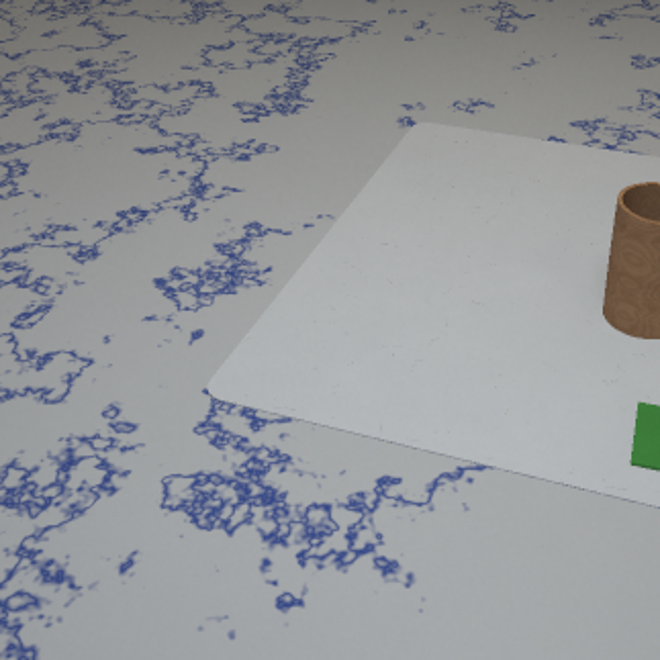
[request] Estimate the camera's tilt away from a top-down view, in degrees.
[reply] 53
